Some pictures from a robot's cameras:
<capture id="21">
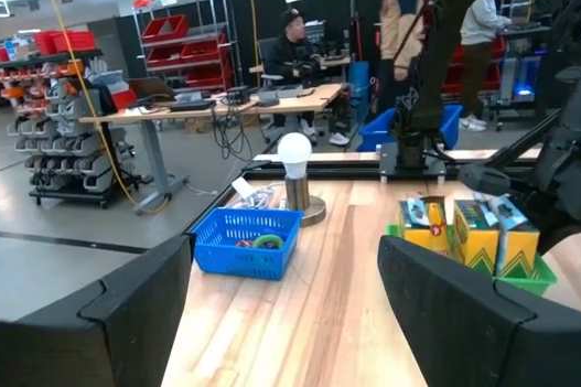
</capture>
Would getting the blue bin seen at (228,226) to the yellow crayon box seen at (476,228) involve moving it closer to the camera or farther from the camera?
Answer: Closer
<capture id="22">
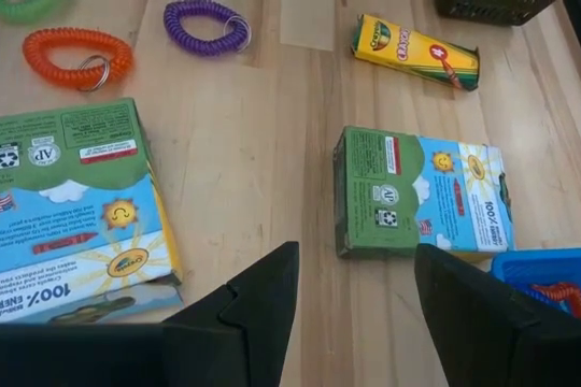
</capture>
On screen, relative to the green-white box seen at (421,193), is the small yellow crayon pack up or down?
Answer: Up
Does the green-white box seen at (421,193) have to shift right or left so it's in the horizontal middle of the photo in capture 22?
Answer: Left
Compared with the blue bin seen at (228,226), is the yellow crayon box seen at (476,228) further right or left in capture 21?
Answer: Right
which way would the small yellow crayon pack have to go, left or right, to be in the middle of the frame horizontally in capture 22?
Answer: Left
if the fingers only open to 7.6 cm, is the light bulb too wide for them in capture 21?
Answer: No
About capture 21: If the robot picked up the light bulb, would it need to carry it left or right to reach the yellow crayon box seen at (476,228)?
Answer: Right
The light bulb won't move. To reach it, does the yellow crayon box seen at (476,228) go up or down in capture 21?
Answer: Up
